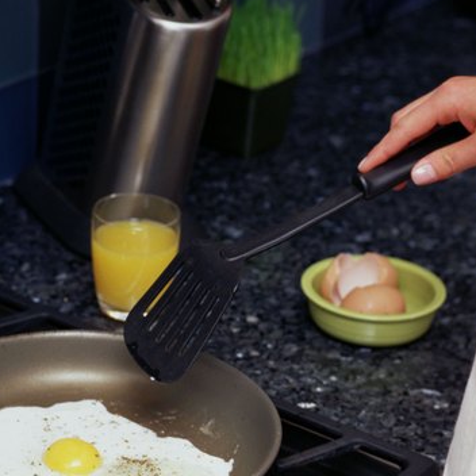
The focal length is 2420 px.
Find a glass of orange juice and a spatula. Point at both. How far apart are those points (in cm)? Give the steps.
Glass of orange juice: pixel (130, 246), depth ≈ 198.2 cm
Spatula: pixel (221, 267), depth ≈ 180.8 cm
Offset across the image ≈ 7.7 cm
Depth offset = 198.2 - 180.8 = 17.4 cm
Distance = √(offset across the image² + depth offset²) = √(7.7² + 17.4²) = 19.0 cm
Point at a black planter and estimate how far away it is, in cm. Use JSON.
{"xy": [248, 118], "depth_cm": 227.1}
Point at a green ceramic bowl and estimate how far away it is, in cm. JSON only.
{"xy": [377, 326], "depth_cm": 196.2}
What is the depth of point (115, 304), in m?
1.984
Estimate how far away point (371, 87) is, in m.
2.496
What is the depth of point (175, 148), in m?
2.024
